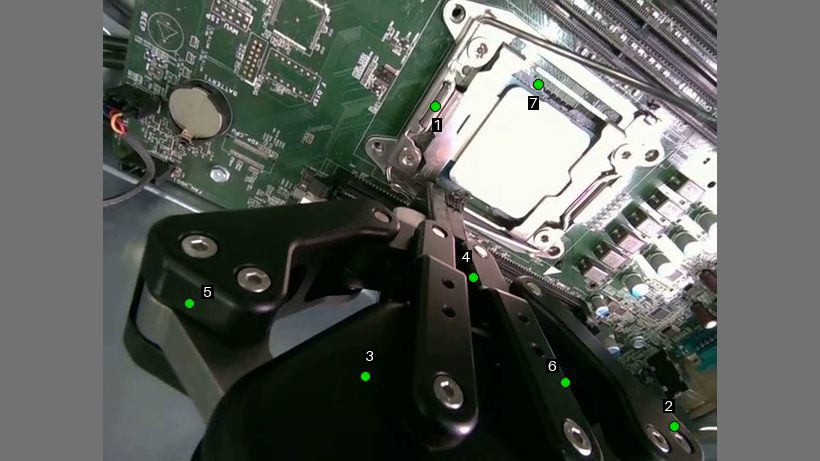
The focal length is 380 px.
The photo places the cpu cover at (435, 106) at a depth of 13.8 cm.
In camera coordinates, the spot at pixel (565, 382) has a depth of 7.6 cm.
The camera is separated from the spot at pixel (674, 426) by 8.0 cm.
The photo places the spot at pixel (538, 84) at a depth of 13.4 cm.
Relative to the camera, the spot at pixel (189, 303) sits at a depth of 6.7 cm.
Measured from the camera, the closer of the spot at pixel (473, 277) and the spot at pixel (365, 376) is the spot at pixel (365, 376).
